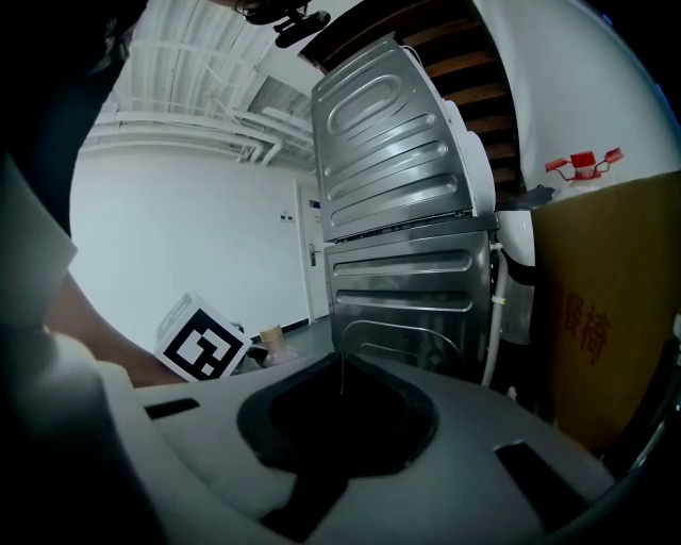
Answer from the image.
> Which one is farther, camera-wise: the surface at (275, 276) or the surface at (237, 230)?
surface at (275, 276)
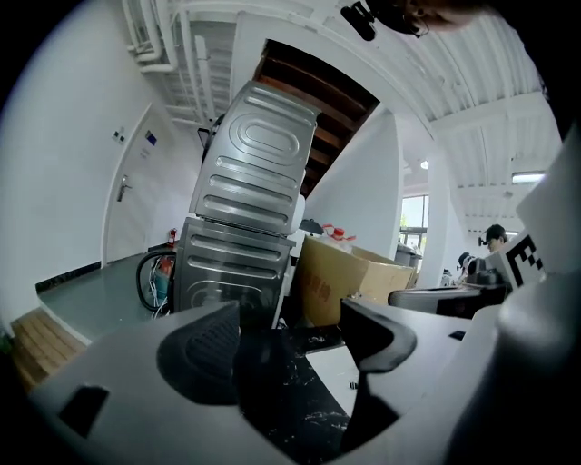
> Which one is farther, camera-wise: the surface at (172, 207) or the surface at (221, 209)?
surface at (172, 207)
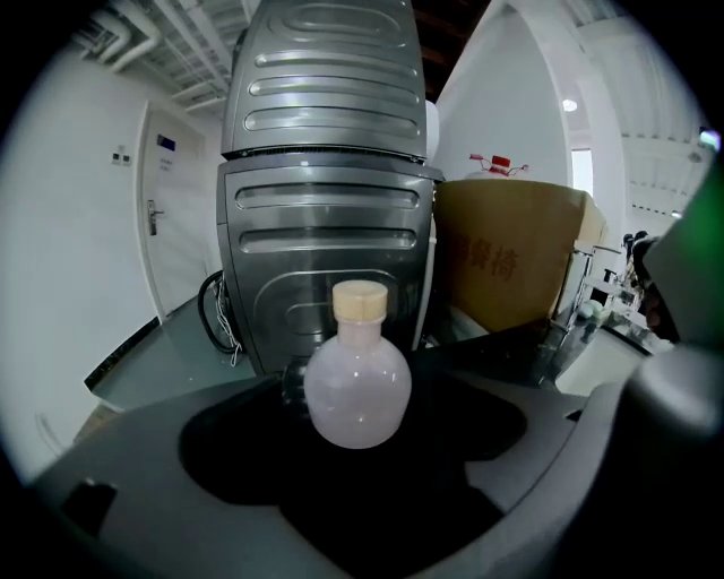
> Which one is farther, camera-wise: the surface at (210, 301) or the surface at (458, 240)?
surface at (210, 301)
